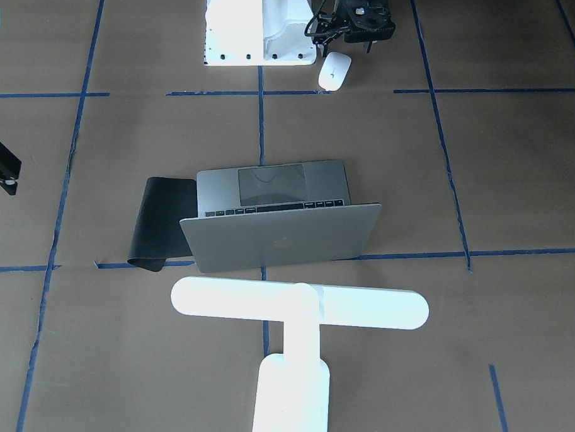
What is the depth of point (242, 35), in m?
1.036
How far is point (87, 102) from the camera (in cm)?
96.7
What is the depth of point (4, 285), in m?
0.794
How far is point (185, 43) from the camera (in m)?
1.050
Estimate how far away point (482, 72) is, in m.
1.055
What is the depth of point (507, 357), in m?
0.779
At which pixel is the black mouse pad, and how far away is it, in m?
(159, 236), 0.838 m
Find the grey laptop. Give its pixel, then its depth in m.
(246, 219), 0.650 m
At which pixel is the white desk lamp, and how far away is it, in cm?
(292, 391), 42.3 cm
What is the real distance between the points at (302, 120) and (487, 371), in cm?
61.3
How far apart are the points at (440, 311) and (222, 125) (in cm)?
59.1
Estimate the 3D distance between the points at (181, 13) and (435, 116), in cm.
67.0
